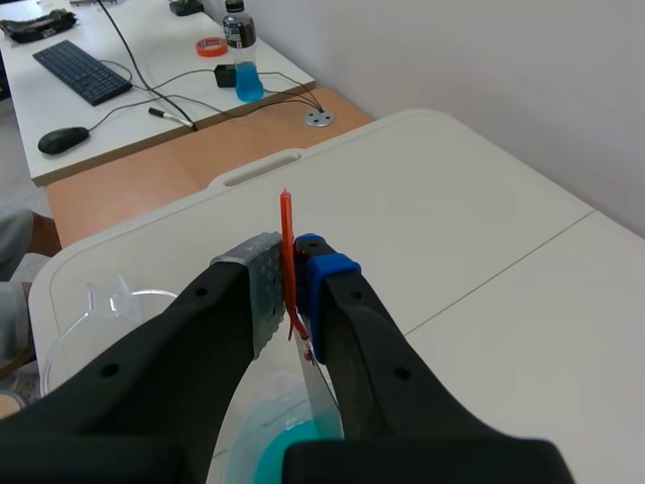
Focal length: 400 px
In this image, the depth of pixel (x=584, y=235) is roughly 40.4 centimetres.
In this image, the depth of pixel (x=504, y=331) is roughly 34.0 centimetres.
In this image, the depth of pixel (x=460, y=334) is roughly 34.0 centimetres.
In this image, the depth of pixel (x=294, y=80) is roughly 103.3 centimetres.
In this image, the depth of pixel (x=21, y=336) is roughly 86.4 centimetres.
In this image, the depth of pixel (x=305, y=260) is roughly 11.4 centimetres.
